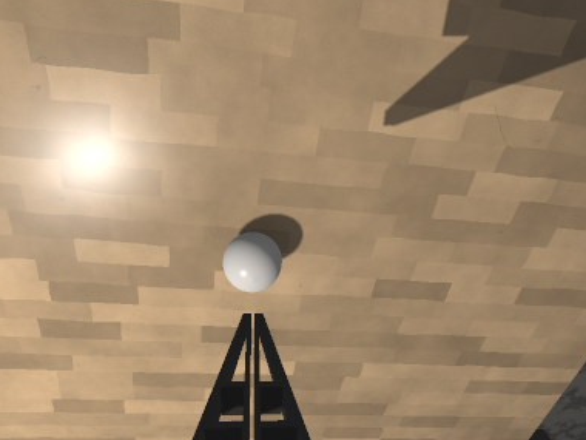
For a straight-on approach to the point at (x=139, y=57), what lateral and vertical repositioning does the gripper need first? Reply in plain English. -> 6.8 centimetres left and 8.9 centimetres up to line up with the point at (x=139, y=57).
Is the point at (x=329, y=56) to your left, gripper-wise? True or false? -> false
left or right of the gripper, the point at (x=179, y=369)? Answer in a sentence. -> Pretty sure it's left.
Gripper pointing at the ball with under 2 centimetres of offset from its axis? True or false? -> false
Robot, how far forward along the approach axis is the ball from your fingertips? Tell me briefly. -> Approximately 9.4 centimetres.
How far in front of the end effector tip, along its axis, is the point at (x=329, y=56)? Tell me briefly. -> Something like 12.8 centimetres.
